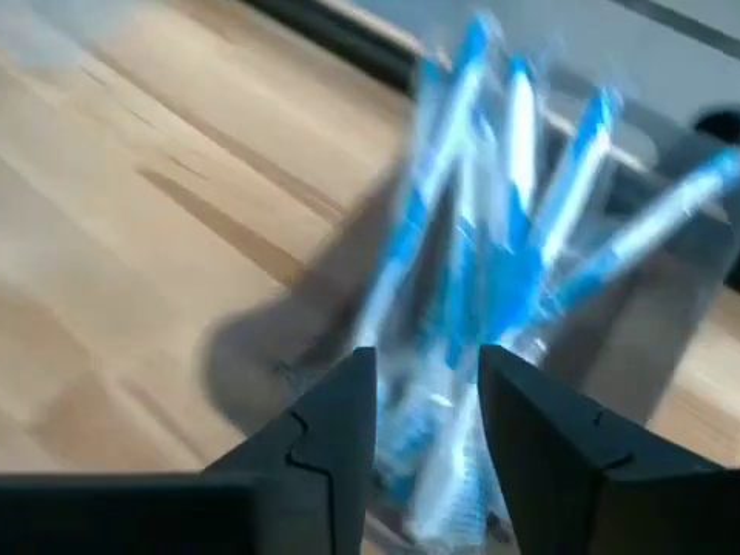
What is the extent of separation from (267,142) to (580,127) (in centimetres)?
18.4

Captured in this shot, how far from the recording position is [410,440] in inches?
7.07

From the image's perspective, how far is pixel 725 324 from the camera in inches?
9.66

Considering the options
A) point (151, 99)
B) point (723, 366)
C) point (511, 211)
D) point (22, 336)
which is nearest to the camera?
point (511, 211)

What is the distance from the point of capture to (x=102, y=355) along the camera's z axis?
0.259 meters

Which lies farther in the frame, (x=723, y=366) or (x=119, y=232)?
(x=119, y=232)

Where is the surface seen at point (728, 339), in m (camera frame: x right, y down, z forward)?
(0.181, 0.031, 0.242)

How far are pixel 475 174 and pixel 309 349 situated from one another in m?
0.121

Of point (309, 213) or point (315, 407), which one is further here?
point (309, 213)

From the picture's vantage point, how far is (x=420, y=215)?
19.4 cm

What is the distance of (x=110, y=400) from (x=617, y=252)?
0.797ft

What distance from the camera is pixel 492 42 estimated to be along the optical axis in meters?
0.202

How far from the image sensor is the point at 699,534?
41mm

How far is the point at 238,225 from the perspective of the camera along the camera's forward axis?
28.4 cm

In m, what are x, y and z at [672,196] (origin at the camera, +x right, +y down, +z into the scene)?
(0.115, -0.031, 0.184)

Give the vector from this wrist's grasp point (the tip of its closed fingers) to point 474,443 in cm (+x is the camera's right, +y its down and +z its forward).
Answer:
(2.0, 3.6, 5.5)

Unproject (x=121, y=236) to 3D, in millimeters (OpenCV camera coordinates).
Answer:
(-141, -23, 285)

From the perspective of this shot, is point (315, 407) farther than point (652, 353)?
No

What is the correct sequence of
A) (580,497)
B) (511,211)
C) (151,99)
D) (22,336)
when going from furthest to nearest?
(151,99) → (22,336) → (511,211) → (580,497)

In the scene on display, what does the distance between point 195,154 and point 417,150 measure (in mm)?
157

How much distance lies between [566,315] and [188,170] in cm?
22.9

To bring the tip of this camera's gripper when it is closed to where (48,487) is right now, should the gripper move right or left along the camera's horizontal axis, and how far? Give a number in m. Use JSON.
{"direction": "left", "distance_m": 0.036}

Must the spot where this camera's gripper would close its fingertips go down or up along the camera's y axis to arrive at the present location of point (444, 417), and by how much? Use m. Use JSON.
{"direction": "down", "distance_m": 0.030}

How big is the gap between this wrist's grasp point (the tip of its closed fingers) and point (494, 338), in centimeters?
6.9

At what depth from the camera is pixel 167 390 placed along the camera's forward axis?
9.84 inches

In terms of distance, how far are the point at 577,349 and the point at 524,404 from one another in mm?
182

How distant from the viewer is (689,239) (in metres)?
0.249
